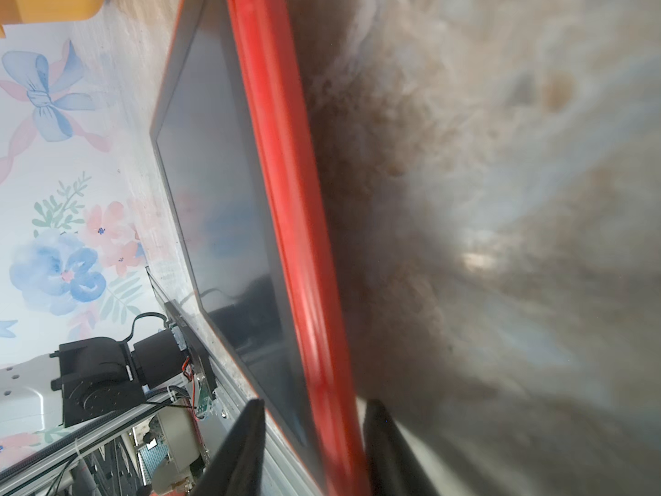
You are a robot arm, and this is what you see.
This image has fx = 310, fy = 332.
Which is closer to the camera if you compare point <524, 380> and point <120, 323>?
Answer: Point <524, 380>.
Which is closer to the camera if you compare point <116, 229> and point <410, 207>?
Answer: Point <410, 207>.
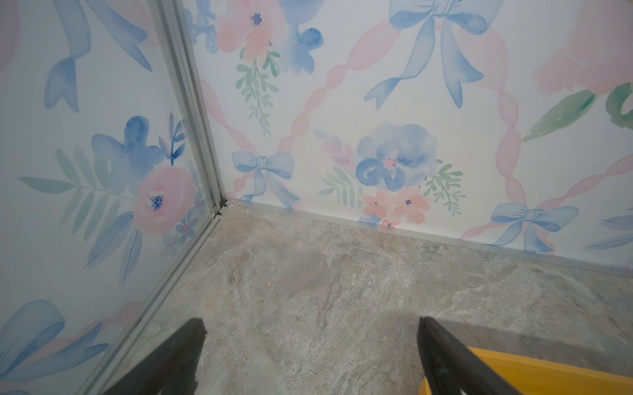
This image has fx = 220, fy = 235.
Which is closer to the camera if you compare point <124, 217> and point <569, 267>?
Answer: Point <124, 217>.
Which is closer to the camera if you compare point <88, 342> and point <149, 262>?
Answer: Point <88, 342>.
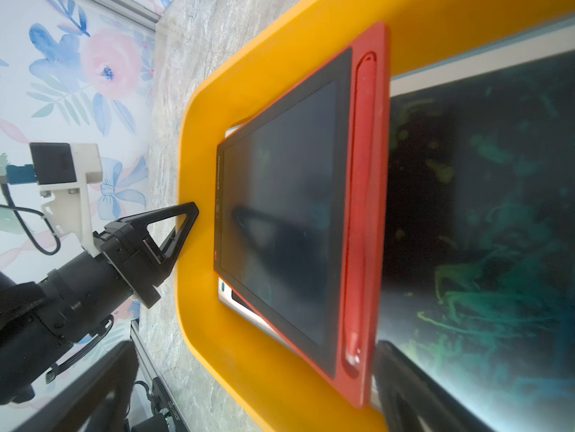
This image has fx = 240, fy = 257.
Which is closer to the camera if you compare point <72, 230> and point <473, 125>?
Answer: Point <473, 125>.
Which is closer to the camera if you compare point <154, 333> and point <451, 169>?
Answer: Point <451, 169>.
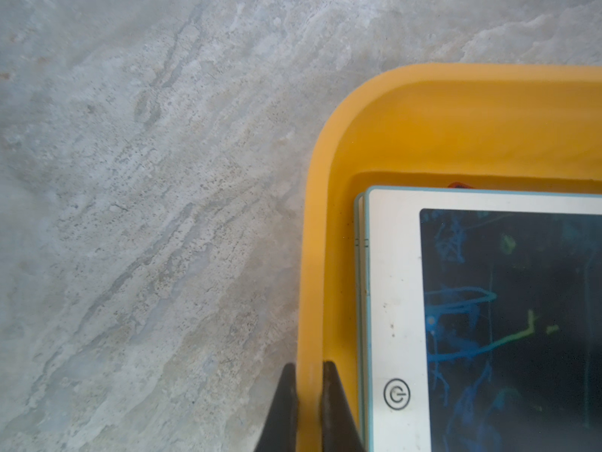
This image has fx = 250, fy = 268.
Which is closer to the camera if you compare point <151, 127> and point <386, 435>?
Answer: Point <386, 435>.
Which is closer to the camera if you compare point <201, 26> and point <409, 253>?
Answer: Point <409, 253>.
